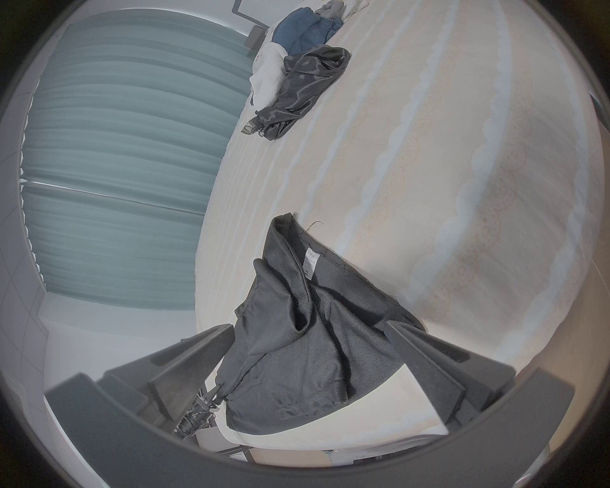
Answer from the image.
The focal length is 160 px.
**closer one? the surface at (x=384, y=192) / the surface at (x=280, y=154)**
the surface at (x=384, y=192)

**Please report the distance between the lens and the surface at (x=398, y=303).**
~4.0 inches

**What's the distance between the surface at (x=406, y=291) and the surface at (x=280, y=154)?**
~11.6 inches

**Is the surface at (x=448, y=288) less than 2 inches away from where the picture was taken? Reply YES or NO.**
NO

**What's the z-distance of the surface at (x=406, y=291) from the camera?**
~4.0 inches

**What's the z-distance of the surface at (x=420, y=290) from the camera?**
~3.7 inches

